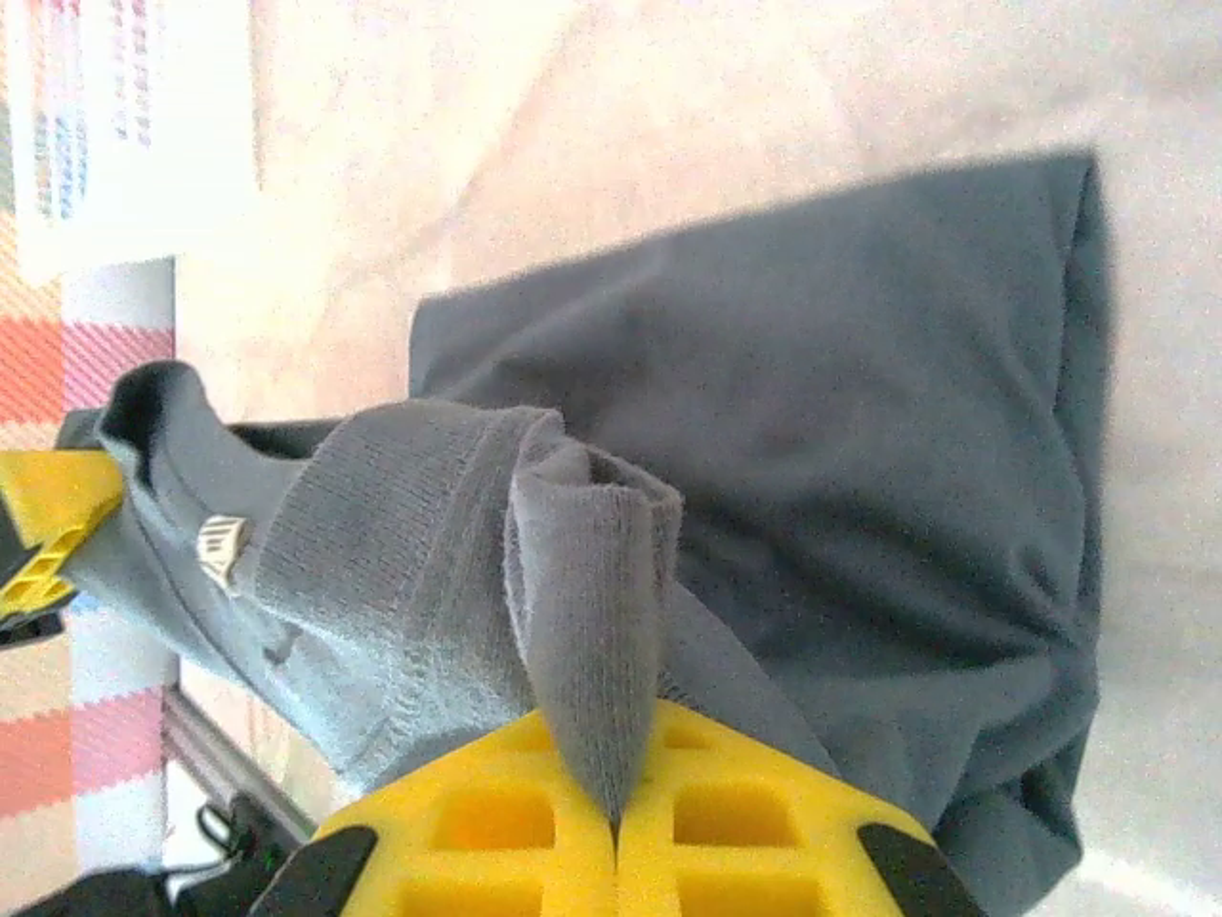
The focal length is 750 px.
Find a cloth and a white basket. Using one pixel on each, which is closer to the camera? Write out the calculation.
Cloth: pixel (863, 373), depth ≈ 18.9 cm
White basket: pixel (128, 90), depth ≈ 61.9 cm
Compare the depths: 18.9 < 61.9
Closer to the camera: cloth
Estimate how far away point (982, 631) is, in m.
0.171
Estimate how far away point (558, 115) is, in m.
0.295
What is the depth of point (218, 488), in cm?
21.3
